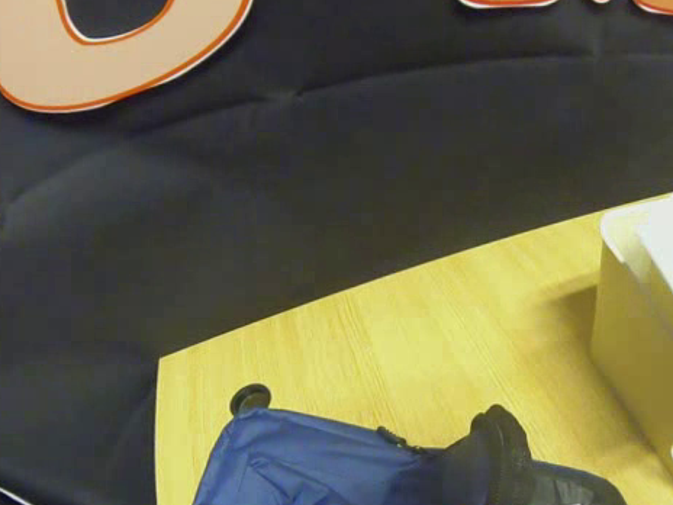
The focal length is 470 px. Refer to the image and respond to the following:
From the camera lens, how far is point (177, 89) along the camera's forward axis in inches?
16.02

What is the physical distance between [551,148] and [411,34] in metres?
0.266

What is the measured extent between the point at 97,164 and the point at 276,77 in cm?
20.6

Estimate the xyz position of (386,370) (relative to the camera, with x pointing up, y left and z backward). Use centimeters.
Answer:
(-15.9, -5.7, -53.4)

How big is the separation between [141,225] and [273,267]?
0.184m

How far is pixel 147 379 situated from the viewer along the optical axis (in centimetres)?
63.8

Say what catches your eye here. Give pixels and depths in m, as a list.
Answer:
- worktop [408,346]: 0.556 m
- bookshelf [654,364]: 0.323 m

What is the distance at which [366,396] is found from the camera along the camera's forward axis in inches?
20.19

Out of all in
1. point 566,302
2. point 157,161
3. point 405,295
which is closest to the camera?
point 157,161

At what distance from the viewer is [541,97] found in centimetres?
48.1

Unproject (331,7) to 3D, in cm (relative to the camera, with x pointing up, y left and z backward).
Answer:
(25.2, 2.2, -36.9)

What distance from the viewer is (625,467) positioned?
339 mm

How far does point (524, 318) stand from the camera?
539mm

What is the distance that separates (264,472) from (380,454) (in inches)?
4.01

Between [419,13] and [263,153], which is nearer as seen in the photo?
[419,13]

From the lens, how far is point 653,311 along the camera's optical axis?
31.1cm

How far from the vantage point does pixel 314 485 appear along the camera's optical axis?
1.082ft

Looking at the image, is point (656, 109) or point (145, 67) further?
point (656, 109)
